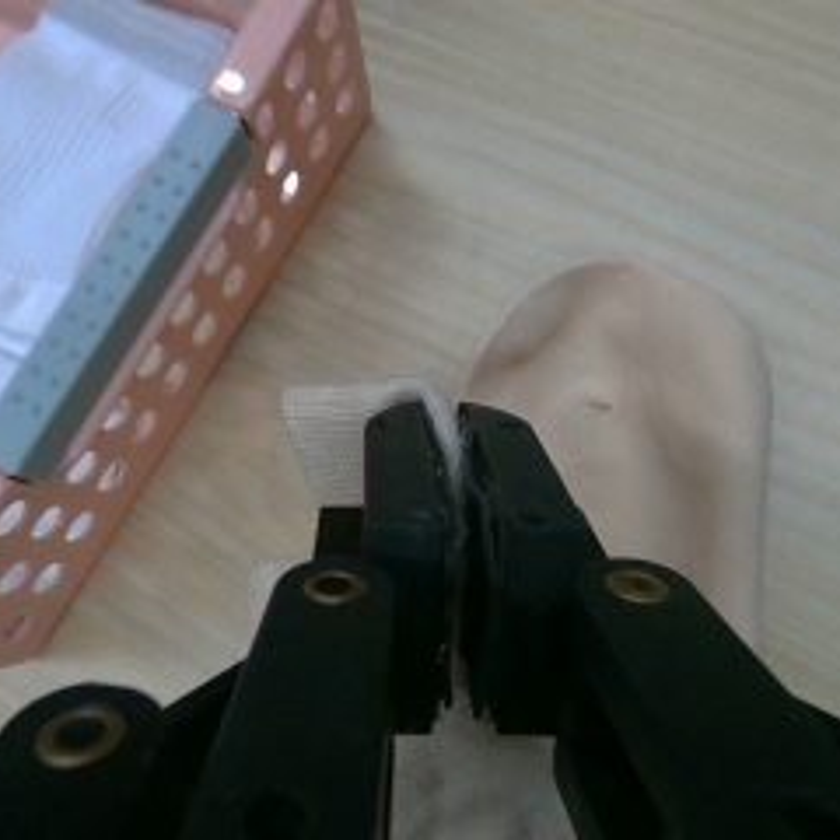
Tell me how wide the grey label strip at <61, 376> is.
About 0.013 metres.
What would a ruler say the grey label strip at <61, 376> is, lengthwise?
About 0.077 metres.
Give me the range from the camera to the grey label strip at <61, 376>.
About 0.136 metres.
